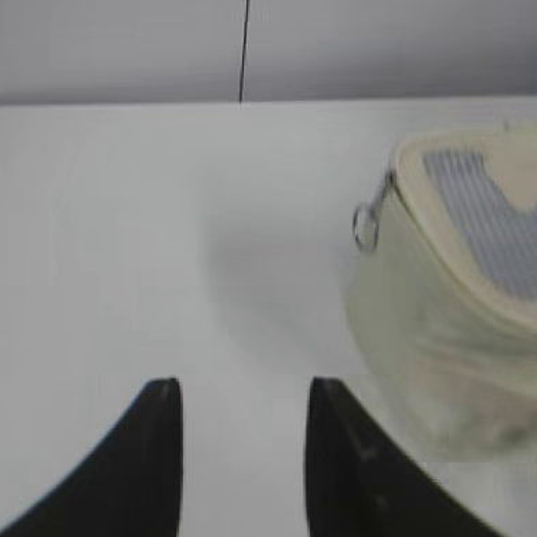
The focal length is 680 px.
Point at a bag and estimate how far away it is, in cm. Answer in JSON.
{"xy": [478, 333], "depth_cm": 33.9}
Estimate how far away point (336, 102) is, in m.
0.69
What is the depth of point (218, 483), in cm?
39.5
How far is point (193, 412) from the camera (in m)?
0.43
